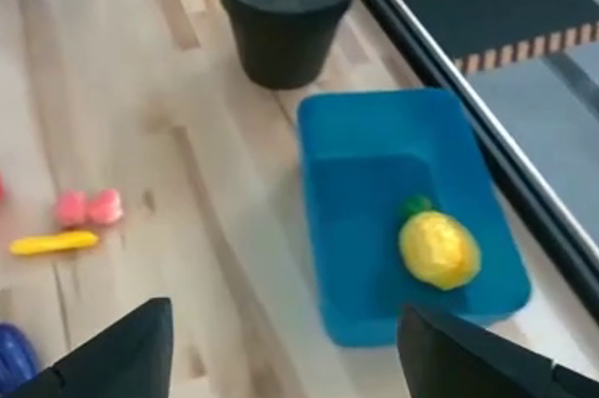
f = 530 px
| breadth of the yellow toy fruit at (437, 243) | 58 mm |
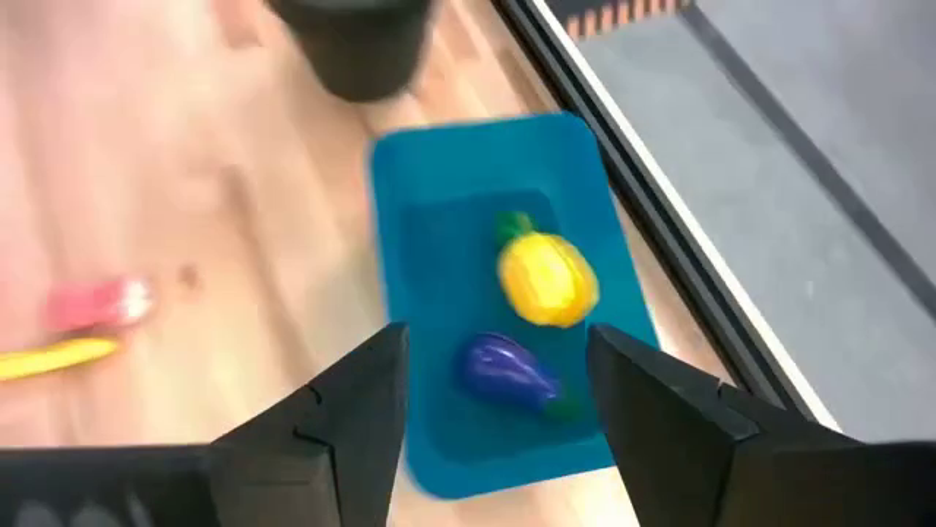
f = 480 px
| breadth of the purple eggplant | 32 mm |
